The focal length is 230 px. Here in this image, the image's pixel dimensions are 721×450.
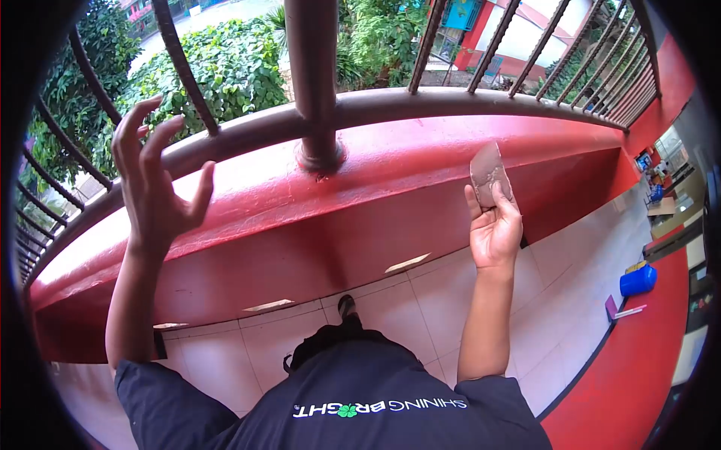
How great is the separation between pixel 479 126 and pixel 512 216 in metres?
0.22

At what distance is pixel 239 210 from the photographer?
26.6cm

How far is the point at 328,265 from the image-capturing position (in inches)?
49.54

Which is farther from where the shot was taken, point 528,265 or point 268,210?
point 528,265

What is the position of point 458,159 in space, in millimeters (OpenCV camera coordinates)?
(141, -101, 337)

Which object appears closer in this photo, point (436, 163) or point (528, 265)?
point (436, 163)

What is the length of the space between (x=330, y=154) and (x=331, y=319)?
49.97 inches

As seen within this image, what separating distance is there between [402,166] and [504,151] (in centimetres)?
22.3

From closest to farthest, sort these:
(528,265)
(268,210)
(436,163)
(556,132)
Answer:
(268,210) → (436,163) → (556,132) → (528,265)

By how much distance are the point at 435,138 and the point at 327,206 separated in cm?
20.7

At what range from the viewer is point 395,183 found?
12.11 inches

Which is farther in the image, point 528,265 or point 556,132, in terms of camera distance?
point 528,265

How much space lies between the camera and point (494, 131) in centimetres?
38.8

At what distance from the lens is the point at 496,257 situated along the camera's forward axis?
0.27 metres

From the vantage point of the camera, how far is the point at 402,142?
0.34m

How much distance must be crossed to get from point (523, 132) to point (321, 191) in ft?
1.50

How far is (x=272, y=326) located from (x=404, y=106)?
1.45 m

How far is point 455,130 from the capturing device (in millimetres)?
362

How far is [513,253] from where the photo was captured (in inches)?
10.31

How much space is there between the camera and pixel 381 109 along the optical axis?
0.25 meters

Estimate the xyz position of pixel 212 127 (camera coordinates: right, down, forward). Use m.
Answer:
(-0.167, -0.103, 0.189)

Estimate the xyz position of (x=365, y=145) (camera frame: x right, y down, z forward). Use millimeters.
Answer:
(-5, -115, 327)

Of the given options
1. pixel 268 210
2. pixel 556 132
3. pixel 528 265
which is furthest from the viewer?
pixel 528 265
